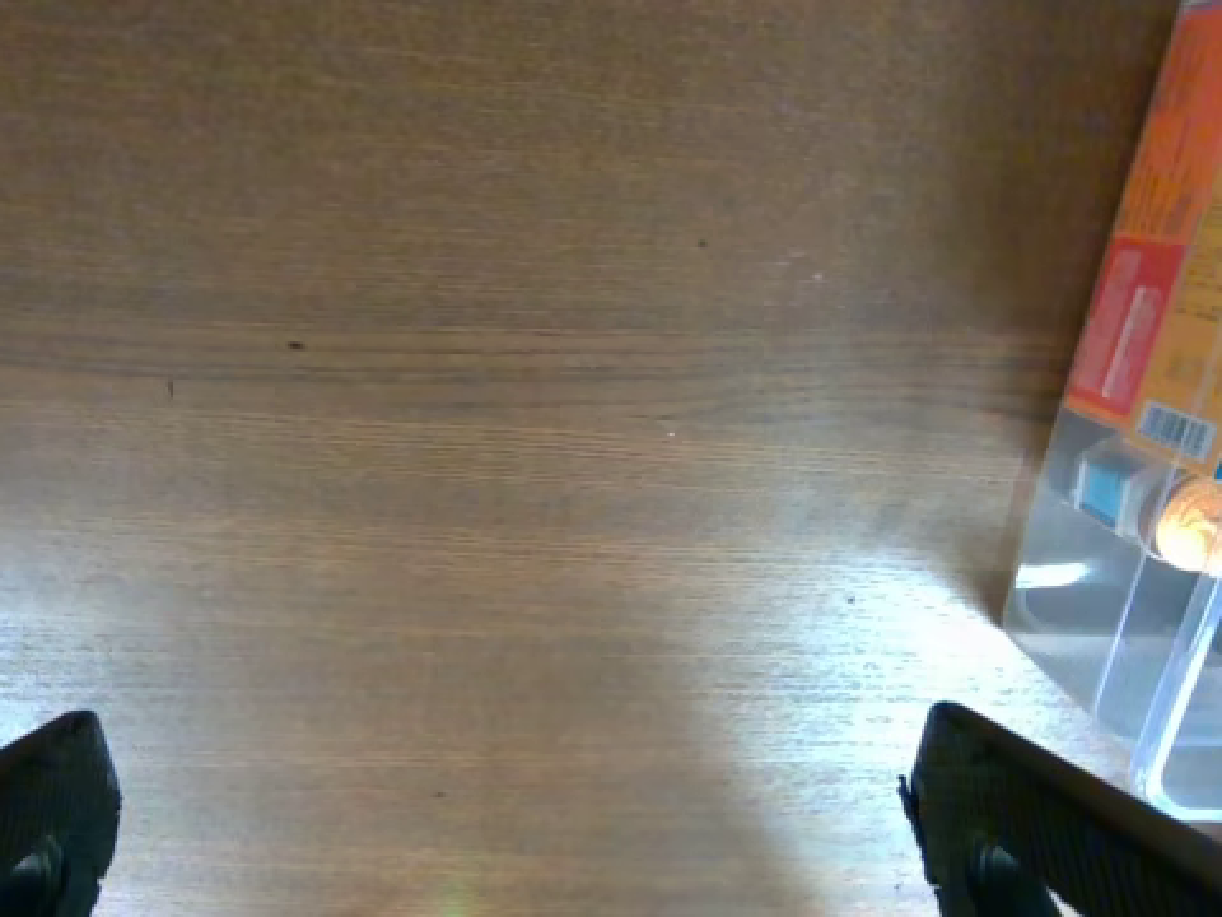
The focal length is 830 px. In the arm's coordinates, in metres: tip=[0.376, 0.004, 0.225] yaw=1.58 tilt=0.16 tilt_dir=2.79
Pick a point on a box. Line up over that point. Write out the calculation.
Box: at (1172, 587)
Where the gripper would land: (487, 357)
Offset right in the picture ≈ 0.236 m
Offset up in the picture ≈ -0.065 m
Picture right, in the arm's axes = (cos(yaw), sin(yaw)) = (cos(1.58), sin(1.58)) = (-0.009, 1.000)
Picture up, in the arm's axes = (-sin(yaw), cos(yaw)) = (-1.000, -0.009)
Move = offset right × picture right + offset up × picture up = 0.236 × (-0.009, 1.000) + (-0.065) × (-1.000, -0.009) = (0.063, 0.237) m
New position = tip + move = (0.376, 0.004) + (0.063, 0.237) = (0.439, 0.241) m
Distance to move = √(0.063² + 0.237²) = 0.245 m
Lined up already (within 0.02 m)? 0.245 ≥ 0.02, so no
